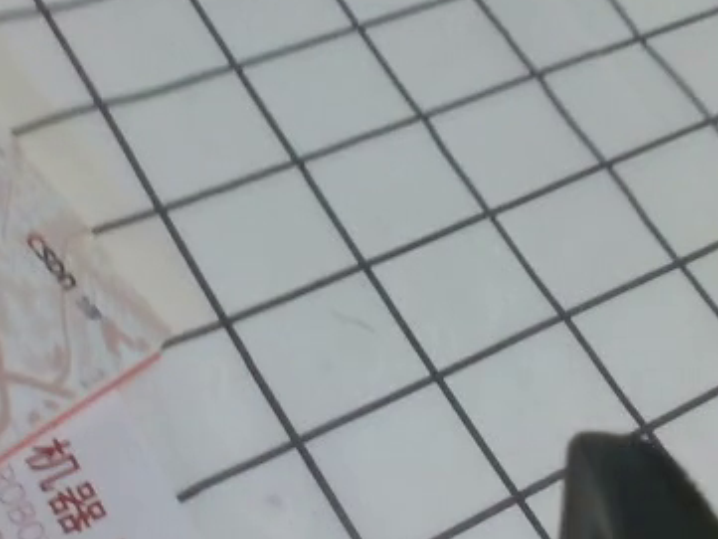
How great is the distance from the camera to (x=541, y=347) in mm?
339

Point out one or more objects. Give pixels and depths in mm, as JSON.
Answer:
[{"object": "white book", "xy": [84, 536], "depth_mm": 276}]

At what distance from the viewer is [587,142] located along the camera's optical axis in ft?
1.265

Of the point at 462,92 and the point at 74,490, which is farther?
the point at 462,92

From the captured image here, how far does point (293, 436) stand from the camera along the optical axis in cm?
30.4

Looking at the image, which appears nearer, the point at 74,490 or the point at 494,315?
the point at 74,490

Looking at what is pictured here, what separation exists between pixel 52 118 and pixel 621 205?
0.564ft

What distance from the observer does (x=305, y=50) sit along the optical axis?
37.2 cm

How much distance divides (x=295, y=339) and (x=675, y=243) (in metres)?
0.127

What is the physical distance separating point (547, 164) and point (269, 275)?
0.331ft

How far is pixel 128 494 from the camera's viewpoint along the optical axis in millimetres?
284

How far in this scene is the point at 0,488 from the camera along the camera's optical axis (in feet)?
0.905

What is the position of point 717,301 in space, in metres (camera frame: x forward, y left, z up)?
(0.366, -0.104, -0.009)

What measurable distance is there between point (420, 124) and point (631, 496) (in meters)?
0.279

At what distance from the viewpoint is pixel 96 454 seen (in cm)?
28.7

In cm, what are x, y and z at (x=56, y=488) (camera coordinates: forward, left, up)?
(28.0, 7.1, -5.2)

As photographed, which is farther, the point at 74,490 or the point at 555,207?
the point at 555,207

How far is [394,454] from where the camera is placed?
0.309 metres
